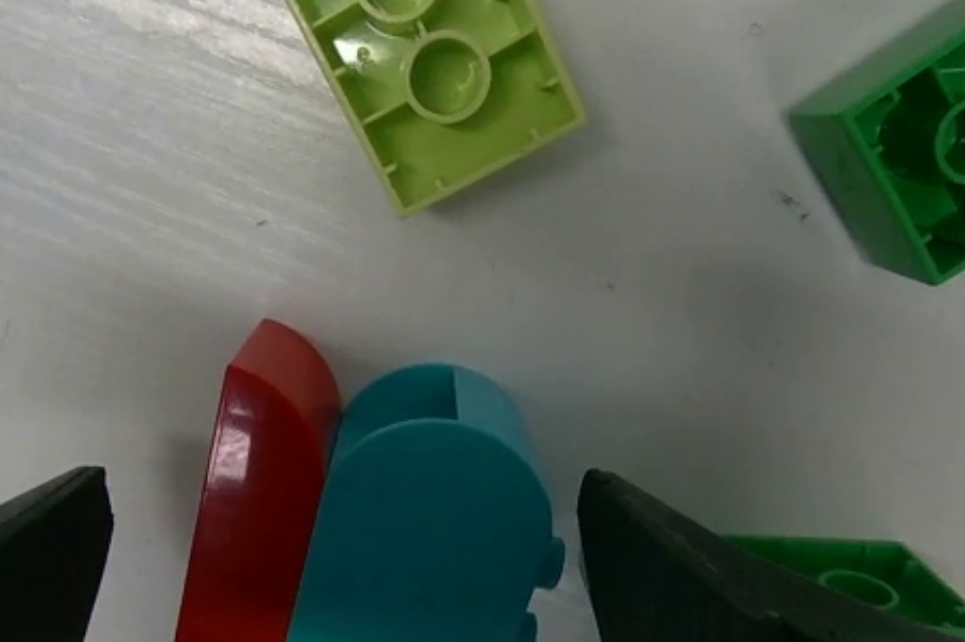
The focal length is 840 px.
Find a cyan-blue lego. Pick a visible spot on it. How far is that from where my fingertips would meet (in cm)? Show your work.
Where the fingertips would meet: at (340, 491), depth ≈ 14.9 cm
Cyan-blue lego: at (433, 548), depth ≈ 13.7 cm
Ahead = object depth - fingertip depth = 13.7 - 14.9 = -1.2 cm
Right of the fingertips ≈ 1.5 cm
Down from the fingertips ≈ 0.8 cm
Straight-line distance = sqrt(ahead^2 + right^2 + down^2) = sqrt((-1.2)^2 + 1.5^2 + 0.8^2) = 2.1 cm
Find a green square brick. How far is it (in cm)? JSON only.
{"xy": [884, 576], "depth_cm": 15.9}
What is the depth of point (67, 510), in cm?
12.9
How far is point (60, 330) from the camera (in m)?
0.16
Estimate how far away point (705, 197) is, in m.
0.15
